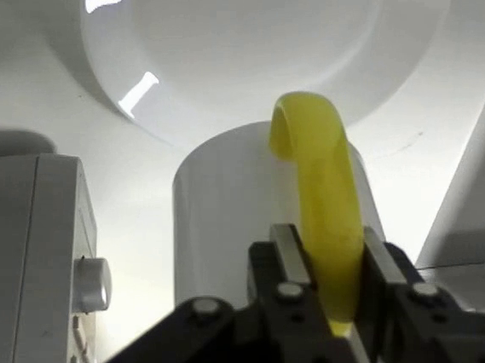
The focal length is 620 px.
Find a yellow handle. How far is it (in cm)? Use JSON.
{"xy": [308, 141], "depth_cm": 17.0}
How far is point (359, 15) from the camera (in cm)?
32.9
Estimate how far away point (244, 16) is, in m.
0.322
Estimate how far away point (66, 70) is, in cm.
33.6
